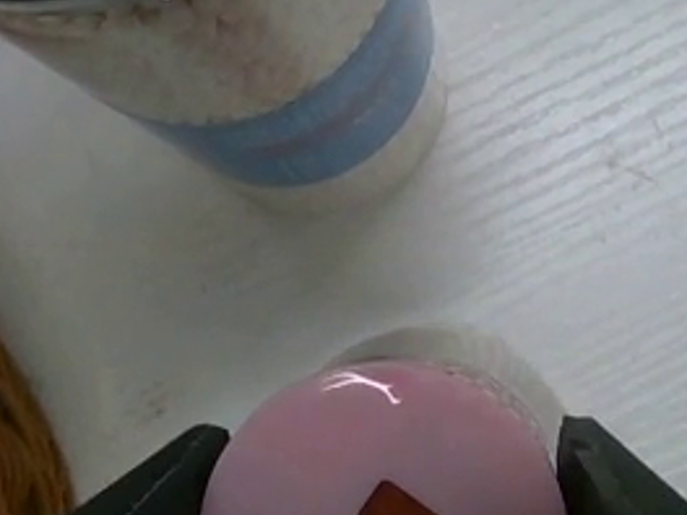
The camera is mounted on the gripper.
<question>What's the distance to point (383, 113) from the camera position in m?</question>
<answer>around 0.185 m</answer>
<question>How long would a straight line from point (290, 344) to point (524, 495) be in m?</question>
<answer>around 0.127 m</answer>
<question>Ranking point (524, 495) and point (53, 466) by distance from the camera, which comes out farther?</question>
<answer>point (53, 466)</answer>
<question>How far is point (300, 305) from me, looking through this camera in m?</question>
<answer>around 0.239 m</answer>
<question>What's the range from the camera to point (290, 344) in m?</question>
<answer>around 0.239 m</answer>
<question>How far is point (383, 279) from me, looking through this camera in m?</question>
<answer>around 0.237 m</answer>
